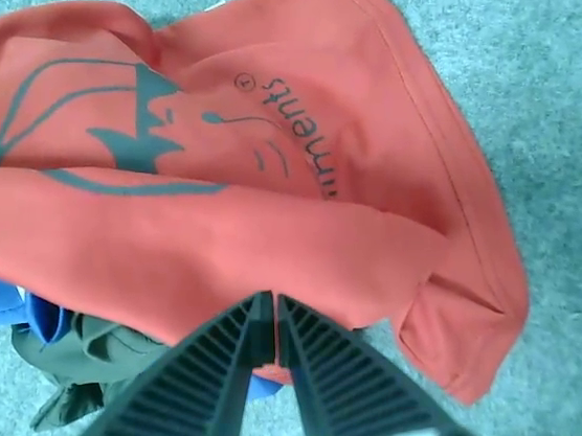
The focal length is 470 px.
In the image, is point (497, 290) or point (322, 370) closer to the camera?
point (322, 370)

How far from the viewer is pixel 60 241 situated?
14.3 centimetres

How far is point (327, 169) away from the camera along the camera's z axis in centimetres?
25.1

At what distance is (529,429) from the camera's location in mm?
245

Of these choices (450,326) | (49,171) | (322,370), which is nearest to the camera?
(322,370)

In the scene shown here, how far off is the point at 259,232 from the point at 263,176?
3.2cm

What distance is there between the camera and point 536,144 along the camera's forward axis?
0.25 meters

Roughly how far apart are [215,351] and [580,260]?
214 millimetres

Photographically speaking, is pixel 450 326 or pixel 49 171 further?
pixel 450 326

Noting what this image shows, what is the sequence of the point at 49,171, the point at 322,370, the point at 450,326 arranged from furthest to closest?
the point at 450,326 > the point at 49,171 > the point at 322,370

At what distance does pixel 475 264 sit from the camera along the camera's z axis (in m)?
0.24

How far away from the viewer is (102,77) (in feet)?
0.64

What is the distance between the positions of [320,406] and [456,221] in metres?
0.18

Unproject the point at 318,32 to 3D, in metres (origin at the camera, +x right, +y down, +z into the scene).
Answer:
(0.015, -0.103, 0.265)

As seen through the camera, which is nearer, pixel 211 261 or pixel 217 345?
pixel 217 345

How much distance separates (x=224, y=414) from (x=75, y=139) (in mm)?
127

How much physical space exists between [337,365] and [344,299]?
0.10 m

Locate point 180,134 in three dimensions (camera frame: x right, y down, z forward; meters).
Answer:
(-0.043, -0.033, 0.187)

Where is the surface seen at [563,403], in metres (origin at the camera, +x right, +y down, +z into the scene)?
(0.139, 0.094, 0.242)

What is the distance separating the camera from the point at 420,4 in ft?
0.86

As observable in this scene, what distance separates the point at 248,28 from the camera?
272 millimetres

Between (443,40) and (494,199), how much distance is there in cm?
9.2

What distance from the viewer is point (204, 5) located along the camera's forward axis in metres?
0.28
